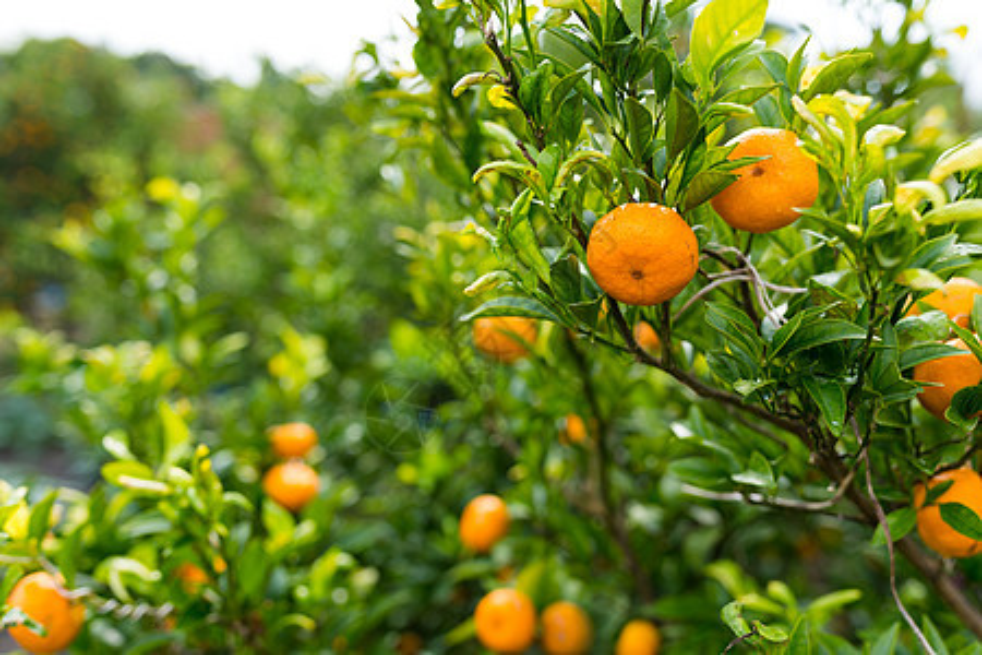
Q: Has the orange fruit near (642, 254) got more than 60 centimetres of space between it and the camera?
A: no
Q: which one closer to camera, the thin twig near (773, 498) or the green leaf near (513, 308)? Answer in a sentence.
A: When the thin twig near (773, 498) and the green leaf near (513, 308) are compared by distance to the camera, the closer is the green leaf.
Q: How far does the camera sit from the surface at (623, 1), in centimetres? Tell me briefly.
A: The surface at (623, 1) sits 36.5 centimetres from the camera.
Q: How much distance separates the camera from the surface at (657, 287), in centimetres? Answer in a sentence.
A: The camera sees the surface at (657, 287) at a depth of 37.4 centimetres.
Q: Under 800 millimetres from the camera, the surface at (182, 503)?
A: yes
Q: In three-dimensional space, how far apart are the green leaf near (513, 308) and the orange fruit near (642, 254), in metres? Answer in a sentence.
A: The real-world distance between the green leaf near (513, 308) and the orange fruit near (642, 254) is approximately 0.081 metres.
